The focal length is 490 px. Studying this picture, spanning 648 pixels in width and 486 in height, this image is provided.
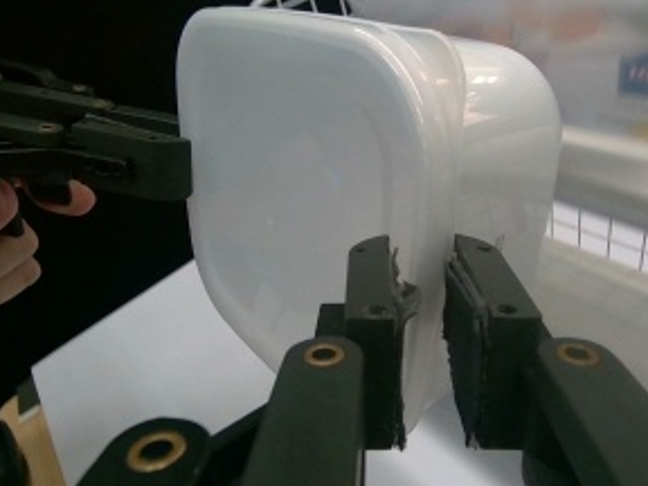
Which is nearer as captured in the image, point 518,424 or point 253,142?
point 518,424

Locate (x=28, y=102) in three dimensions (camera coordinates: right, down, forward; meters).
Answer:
(-0.116, -0.056, 0.207)

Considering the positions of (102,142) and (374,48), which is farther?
(102,142)

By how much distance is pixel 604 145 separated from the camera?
17.0 centimetres

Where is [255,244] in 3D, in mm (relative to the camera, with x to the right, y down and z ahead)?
(-25, 0, 186)

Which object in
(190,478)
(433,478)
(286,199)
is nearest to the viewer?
(190,478)

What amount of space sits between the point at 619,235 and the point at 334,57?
14.78 inches

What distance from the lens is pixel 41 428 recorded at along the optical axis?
0.472 meters

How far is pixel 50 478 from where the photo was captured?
0.421 m

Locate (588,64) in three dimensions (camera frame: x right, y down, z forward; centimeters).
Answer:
(8.9, -6.0, 15.6)

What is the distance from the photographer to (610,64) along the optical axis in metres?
0.150

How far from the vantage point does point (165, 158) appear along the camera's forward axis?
0.599 feet

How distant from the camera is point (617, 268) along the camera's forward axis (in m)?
0.355

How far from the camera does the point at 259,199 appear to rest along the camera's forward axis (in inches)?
6.86

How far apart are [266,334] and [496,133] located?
0.121m

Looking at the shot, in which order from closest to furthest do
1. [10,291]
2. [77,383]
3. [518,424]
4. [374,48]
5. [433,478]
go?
[518,424]
[374,48]
[10,291]
[433,478]
[77,383]

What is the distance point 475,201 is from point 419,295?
0.031m

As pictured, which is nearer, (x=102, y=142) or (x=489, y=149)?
(x=489, y=149)

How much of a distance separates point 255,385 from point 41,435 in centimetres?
21.3

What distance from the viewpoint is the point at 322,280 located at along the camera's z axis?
0.161m

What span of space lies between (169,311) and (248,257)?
14.19 inches

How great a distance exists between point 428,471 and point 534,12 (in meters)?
0.269

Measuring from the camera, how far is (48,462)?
1.427ft
